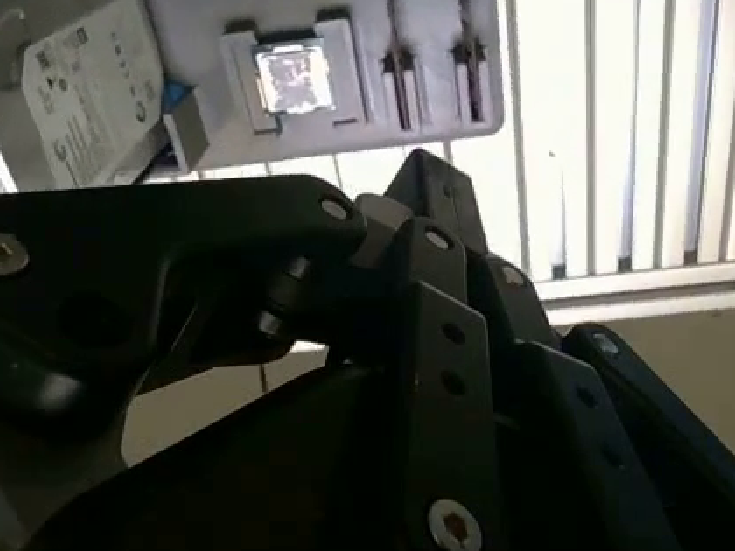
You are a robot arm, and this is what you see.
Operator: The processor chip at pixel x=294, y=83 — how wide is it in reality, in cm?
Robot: 3.5
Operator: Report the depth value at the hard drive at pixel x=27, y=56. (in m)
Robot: 0.242
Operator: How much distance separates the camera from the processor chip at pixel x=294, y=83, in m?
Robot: 0.346
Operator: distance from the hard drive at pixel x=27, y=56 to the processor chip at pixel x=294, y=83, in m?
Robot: 0.131
